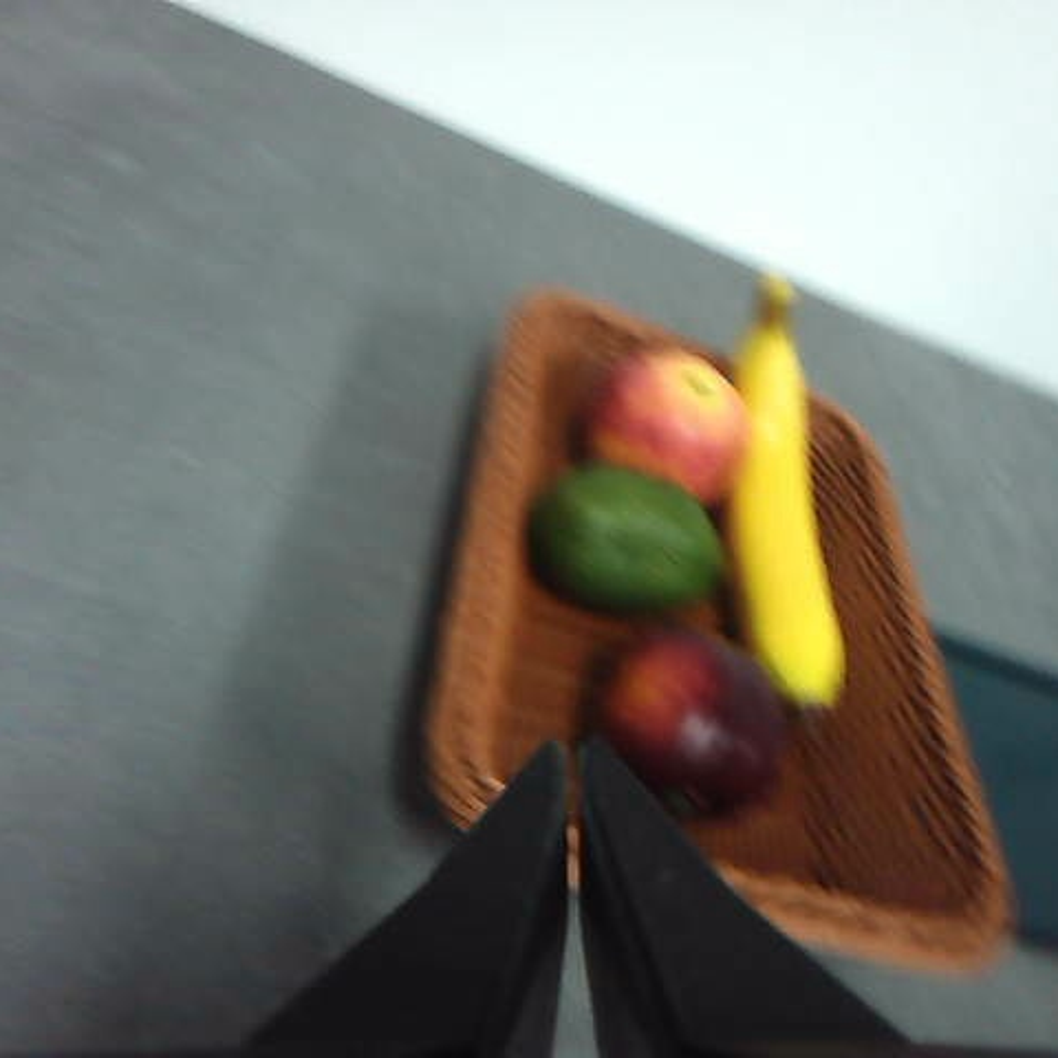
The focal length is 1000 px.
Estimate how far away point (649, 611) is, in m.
0.389
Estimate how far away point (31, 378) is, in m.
0.373
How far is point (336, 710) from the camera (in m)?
0.333
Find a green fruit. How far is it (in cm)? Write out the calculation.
Location: (624, 541)
Edge pixels: (531, 512), (719, 574)
Span in pixels = √((719 - 531)² + (574 - 512)²) = 198 px
Real span ≈ 7.8 cm
Depth = focal length × real span / span in pixels = 1000 × 7.8 / 198 = 39.4 cm
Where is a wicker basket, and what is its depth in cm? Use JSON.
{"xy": [873, 858], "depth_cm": 35.3}
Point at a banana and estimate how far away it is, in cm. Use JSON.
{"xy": [770, 519], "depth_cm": 43.1}
